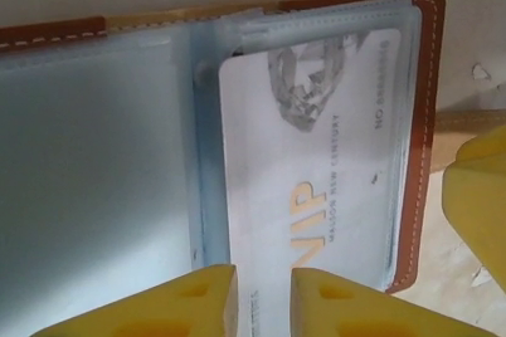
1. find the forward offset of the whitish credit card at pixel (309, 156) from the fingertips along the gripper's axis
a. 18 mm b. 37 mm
b
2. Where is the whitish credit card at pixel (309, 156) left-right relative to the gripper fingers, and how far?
Right 11 mm
